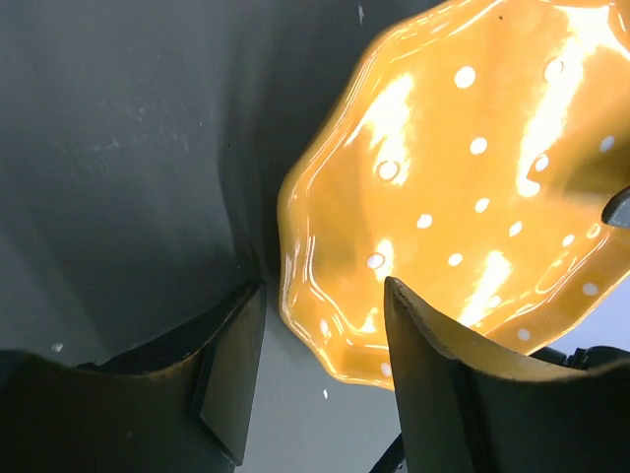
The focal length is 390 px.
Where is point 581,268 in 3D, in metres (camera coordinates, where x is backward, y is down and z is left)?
(-0.197, 0.016, -0.135)

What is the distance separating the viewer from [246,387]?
0.12m

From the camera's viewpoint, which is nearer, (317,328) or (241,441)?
(241,441)

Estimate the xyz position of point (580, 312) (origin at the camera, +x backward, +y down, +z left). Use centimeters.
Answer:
(-19.6, 3.9, -13.4)

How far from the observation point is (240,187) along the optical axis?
13.3cm

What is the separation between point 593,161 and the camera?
0.17 metres

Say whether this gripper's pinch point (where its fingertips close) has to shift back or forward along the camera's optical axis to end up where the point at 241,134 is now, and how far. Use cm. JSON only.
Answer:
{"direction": "back", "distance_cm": 2.2}

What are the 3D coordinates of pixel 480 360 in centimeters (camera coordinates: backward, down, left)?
(-7.1, 2.3, -3.0)

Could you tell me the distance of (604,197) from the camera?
180 millimetres

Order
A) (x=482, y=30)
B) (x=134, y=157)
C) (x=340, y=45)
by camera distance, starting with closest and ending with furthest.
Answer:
(x=134, y=157), (x=482, y=30), (x=340, y=45)

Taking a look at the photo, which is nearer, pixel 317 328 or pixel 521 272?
pixel 317 328

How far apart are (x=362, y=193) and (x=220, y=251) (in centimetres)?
5.6

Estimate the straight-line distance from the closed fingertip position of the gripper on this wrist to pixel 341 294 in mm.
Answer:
15

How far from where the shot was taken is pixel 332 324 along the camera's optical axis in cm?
16.3

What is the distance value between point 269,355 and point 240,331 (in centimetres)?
6.4

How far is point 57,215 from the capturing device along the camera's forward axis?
9.5 cm

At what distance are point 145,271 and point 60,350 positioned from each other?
0.03 m

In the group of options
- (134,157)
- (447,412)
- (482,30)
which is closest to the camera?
(447,412)

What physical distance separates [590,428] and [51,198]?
0.365ft

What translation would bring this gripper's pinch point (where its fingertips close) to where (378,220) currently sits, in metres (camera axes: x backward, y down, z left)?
(-0.003, -0.026, -0.022)

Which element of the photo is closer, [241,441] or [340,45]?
[241,441]

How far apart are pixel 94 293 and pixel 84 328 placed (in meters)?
0.01

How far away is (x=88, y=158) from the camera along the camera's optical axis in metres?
0.10

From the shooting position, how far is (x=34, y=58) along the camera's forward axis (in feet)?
0.27

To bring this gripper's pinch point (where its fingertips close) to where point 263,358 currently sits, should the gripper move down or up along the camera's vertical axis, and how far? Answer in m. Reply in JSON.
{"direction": "down", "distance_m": 0.033}

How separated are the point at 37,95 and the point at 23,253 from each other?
37mm

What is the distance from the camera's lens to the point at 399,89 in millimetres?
129
